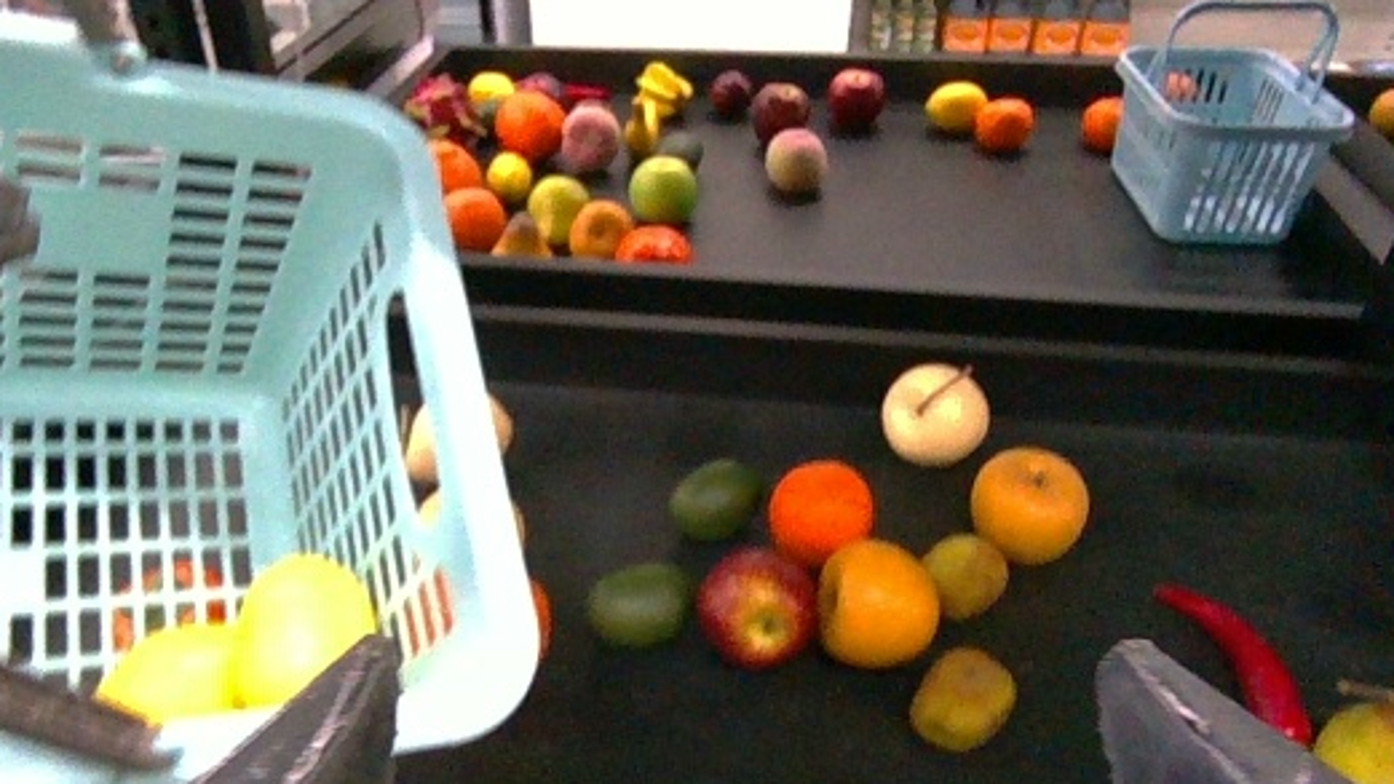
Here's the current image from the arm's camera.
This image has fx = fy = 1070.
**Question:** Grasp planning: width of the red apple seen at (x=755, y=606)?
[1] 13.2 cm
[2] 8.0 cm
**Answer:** 2

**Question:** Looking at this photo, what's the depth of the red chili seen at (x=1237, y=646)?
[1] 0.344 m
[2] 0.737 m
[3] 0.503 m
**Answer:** 2

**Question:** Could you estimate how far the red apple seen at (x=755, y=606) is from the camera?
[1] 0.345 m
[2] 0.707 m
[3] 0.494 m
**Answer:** 2

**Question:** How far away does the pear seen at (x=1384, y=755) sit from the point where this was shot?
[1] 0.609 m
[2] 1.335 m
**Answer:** 1

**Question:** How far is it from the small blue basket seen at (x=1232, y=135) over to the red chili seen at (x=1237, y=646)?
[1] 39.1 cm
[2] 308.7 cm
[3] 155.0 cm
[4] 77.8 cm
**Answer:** 4

